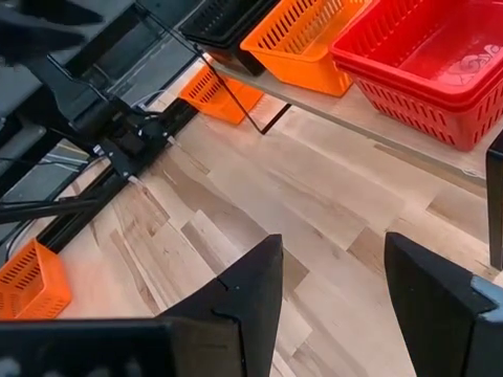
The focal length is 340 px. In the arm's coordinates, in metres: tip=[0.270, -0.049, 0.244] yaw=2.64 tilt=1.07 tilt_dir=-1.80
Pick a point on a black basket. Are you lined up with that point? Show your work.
Black basket: pixel (222, 21)
Spot straight below the gripper: (449, 374)
Gap right in the picture ≈ -0.146 m
Gap up in the picture ≈ 0.365 m
Picture right, in the arm's axes = (cos(yaw), sin(yaw)) = (cos(2.64), sin(2.64)) = (-0.877, 0.481)
Picture up, in the arm's axes = (-sin(yaw), cos(yaw)) = (-0.481, -0.877)
Move = gap right · picture right + gap up · picture up = -0.146 · (-0.877, 0.481) + 0.365 · (-0.481, -0.877) = (-0.048, -0.390) m
New position = tip + move = (0.270, -0.049) + (-0.048, -0.390) = (0.222, -0.439) m
Distance to move = √((-0.048)² + (-0.390)²) = 0.393 m
Lined up (within 0.02 m)? 0.393 ≥ 0.02, so no
